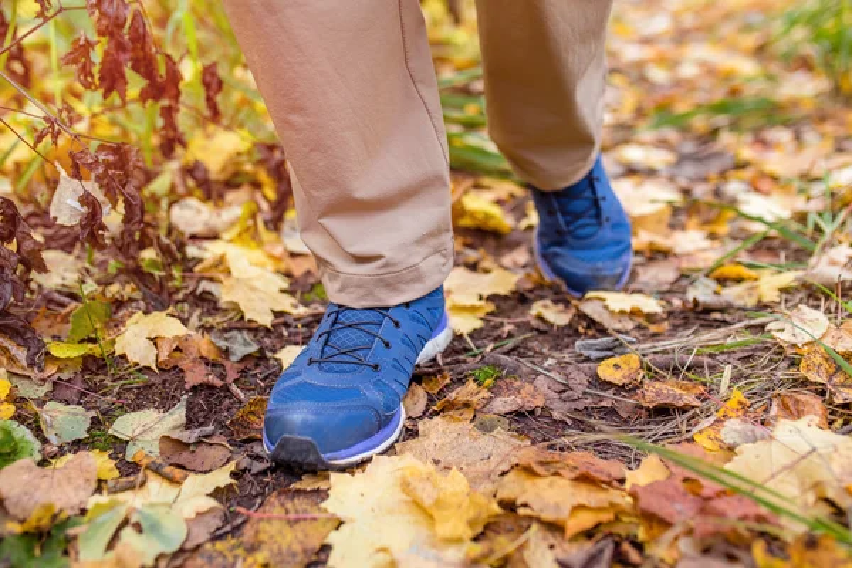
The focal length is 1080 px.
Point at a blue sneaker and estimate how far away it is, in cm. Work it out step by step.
Position in the image: (352, 384)
Endpoints: (277, 460), (442, 287)
Apparent span = sqrt((442 - 277)^2 + (460 - 287)^2) = 239 px
Actual span ≈ 22.8 cm
Distance = focal length * actual span / apparent span = 1080 * 22.8 / 239 = 103.0 cm
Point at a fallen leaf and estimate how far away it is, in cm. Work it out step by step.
Position in the image: (463, 449)
Endpoints: (398, 443), (510, 457)
Apparent span = sqrt((510 - 398)^2 + (457 - 443)^2) = 113 px
Actual span ≈ 10.7 cm
Distance = focal length * actual span / apparent span = 1080 * 10.7 / 113 = 102.3 cm
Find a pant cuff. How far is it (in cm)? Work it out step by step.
Position in the image: (388, 283)
Endpoints: (325, 293), (452, 269)
Apparent span = sqrt((452 - 325)^2 + (293 - 269)^2) = 129 px
Actual span ≈ 12.8 cm
Distance = focal length * actual span / apparent span = 1080 * 12.8 / 129 = 107.2 cm
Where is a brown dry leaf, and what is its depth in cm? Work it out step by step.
Position in the image: (561, 500)
Endpoints: (497, 487), (626, 510)
Apparent span = sqrt((626 - 497)^2 + (510 - 487)^2) = 131 px
Actual span ≈ 11.2 cm
Distance = focal length * actual span / apparent span = 1080 * 11.2 / 131 = 92.3 cm
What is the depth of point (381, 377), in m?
1.047
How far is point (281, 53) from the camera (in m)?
0.939
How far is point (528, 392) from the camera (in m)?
1.108
